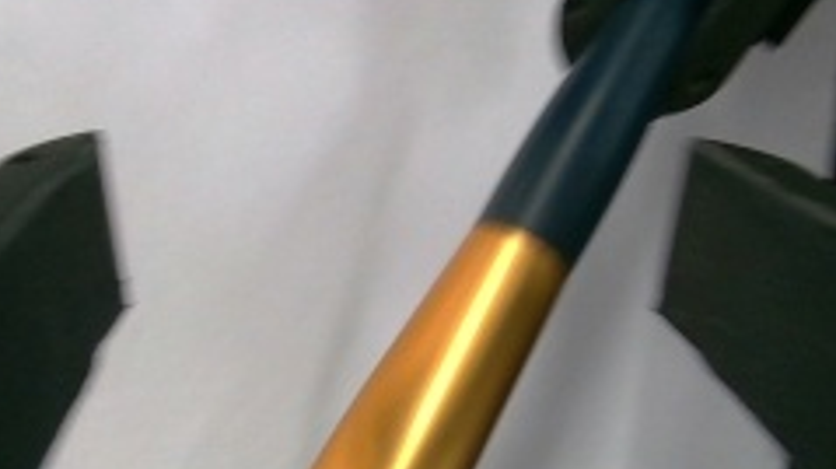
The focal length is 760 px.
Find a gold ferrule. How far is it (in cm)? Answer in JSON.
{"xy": [397, 456], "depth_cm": 10.4}
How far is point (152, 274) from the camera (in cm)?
19.1
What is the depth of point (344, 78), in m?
0.206
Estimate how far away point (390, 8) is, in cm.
21.3
